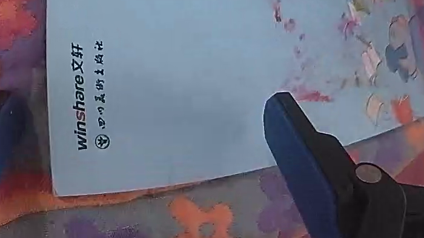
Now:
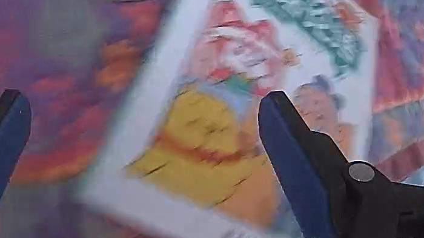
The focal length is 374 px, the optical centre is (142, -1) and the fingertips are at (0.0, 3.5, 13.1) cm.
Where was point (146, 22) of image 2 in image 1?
[8, 13]
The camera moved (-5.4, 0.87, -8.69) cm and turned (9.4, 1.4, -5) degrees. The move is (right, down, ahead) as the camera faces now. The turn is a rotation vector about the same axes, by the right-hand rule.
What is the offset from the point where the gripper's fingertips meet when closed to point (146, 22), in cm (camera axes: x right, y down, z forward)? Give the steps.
In image 1: (8, 13)
Lens distortion: small
Without the rotation = (8, 13) rotated by (-9.4, -1.4, 5) degrees = (-8, 63)
Shift in x = -8 - 146 = -154 px
Pixels from centre = -8 - 142 = -150 px
Depth = (focal length * move right - pixels from centre * move ahead) / shift = (374 * (-5.4) - (-150) * (-8.69)) / (-154) = (-2019.6 - 1303.5) / (-154) = -3323.1 / (-154) = 21.6 cm
Right of the camera = (x - centre x) * depth / focal length = (146 - 142) * 21.6 / 374 = 0.2 cm
Down from the camera = (y - centre y) * depth / focal length = (22 - (-1)) * 21.6 / 374 = 1.3 cm
Offset = (right, down, depth) - fingertips = (0.2, 1.3, 21.6) - (0.0, 3.5, 13.1) = (0.2, -2.2, 8.5) cm
Would the fingertips close on that exact spot? no
